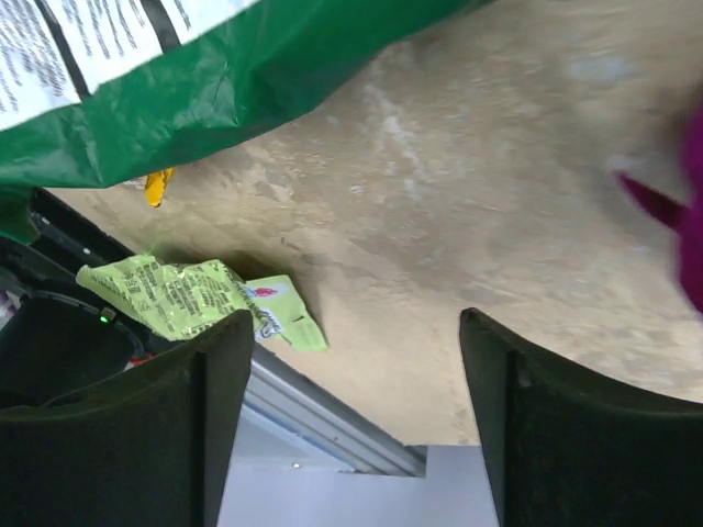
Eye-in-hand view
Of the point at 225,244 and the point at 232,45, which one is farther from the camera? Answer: the point at 225,244
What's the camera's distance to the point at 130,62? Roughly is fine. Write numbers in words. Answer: eight centimetres
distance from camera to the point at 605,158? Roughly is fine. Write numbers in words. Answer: twelve centimetres
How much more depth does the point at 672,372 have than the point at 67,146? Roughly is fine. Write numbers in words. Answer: ten centimetres
